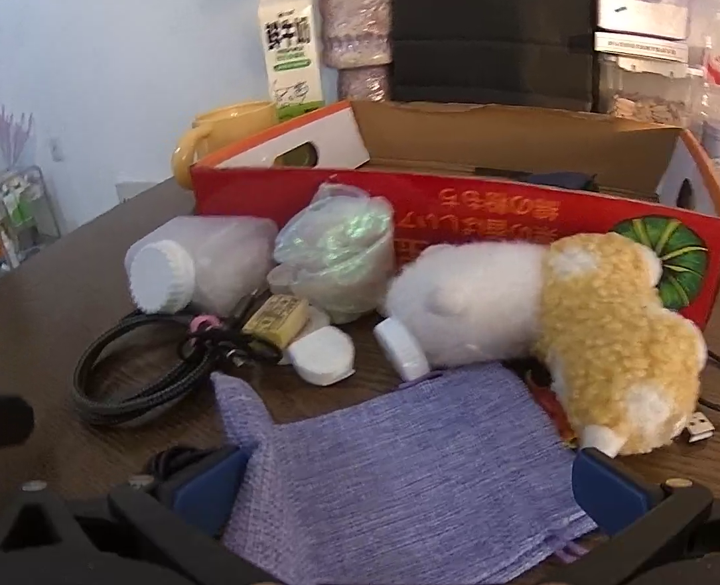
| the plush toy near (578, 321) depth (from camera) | 164 mm |
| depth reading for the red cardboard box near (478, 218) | 238 mm |
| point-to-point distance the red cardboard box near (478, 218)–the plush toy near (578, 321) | 90 mm |
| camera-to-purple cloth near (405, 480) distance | 164 mm |
